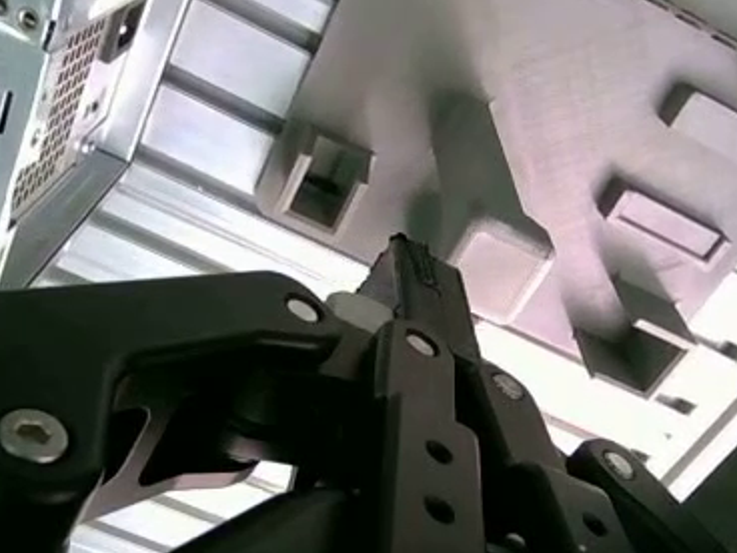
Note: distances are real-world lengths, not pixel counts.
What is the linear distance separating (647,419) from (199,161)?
27.2cm

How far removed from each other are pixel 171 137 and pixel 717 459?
0.34 meters

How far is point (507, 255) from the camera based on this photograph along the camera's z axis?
0.735ft

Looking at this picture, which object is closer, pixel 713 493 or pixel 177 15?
pixel 177 15

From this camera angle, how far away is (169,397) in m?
0.10

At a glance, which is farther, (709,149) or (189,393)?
(709,149)

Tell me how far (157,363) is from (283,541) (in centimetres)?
2.7

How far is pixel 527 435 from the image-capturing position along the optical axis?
0.12 metres

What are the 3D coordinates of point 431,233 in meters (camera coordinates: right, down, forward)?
(0.029, -0.020, 0.373)

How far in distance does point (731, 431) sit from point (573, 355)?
0.10 meters

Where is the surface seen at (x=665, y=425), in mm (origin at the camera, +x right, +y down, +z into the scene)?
(163, 82, 431)

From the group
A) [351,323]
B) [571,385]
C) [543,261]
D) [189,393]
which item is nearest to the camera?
[189,393]

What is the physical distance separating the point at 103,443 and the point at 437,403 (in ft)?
0.15

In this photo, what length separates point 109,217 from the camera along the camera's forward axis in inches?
14.98

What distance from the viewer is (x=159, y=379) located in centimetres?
9.7

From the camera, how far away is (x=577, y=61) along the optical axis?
336 millimetres

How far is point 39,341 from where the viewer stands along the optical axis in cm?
8.7

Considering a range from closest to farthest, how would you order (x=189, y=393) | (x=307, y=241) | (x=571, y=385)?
(x=189, y=393), (x=307, y=241), (x=571, y=385)

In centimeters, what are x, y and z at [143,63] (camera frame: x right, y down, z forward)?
(-9.4, -8.9, 33.7)

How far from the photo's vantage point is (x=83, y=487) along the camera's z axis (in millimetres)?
73

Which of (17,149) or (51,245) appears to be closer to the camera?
(17,149)

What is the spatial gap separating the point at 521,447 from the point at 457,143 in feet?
0.73

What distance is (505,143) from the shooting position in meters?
0.35
